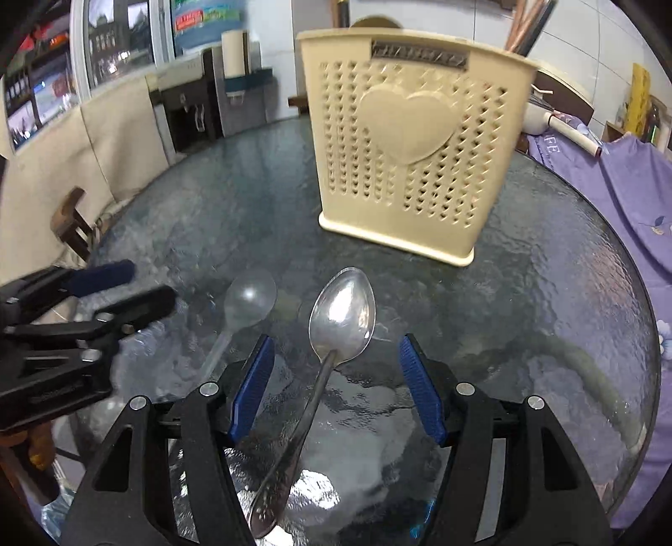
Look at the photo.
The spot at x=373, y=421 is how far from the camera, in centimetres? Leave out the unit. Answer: 11.8
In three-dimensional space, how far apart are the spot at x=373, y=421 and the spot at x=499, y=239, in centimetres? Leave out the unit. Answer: 20.1
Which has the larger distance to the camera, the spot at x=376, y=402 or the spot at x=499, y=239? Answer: spot at x=499, y=239
